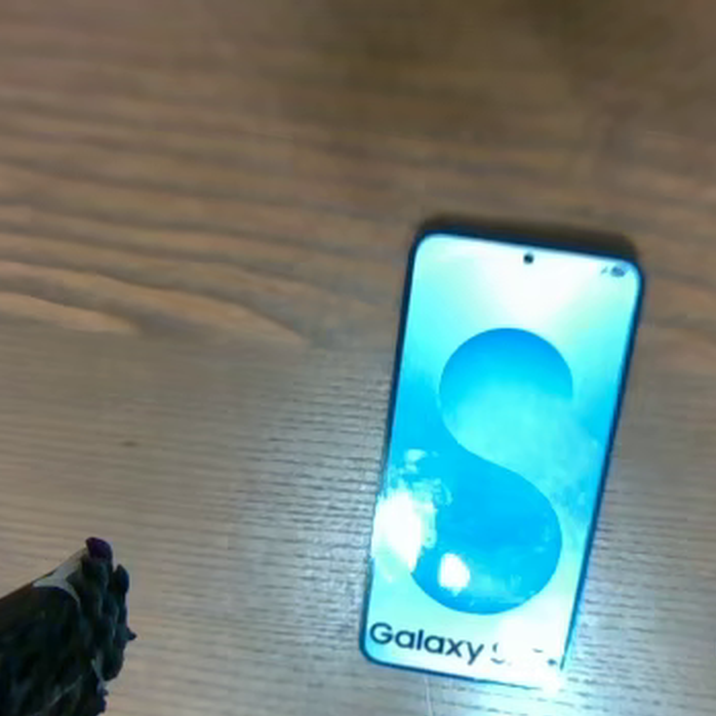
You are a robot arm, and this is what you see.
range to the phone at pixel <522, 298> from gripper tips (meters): 0.134
